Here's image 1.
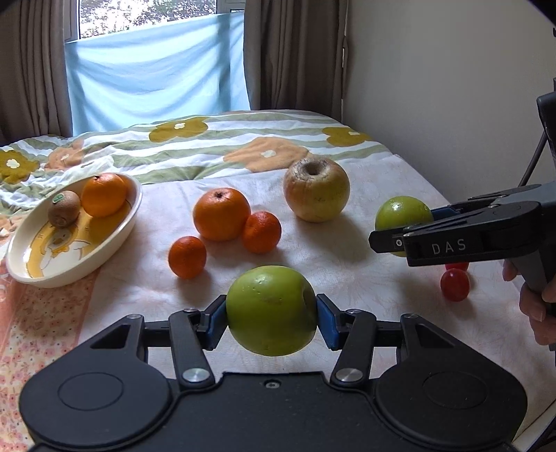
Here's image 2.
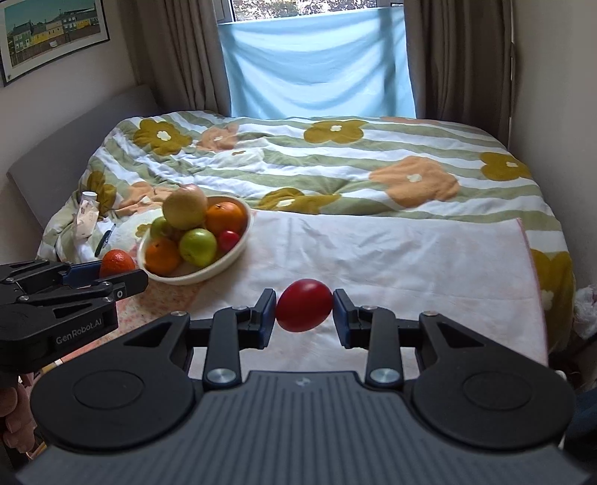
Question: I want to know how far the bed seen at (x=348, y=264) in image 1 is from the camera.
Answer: About 24.0 cm.

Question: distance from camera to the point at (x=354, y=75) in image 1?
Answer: About 113.8 cm.

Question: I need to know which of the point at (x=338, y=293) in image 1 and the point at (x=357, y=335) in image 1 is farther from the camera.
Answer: The point at (x=338, y=293) in image 1.

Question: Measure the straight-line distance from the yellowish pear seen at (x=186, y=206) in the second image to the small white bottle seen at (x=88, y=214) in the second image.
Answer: About 84.4 cm.

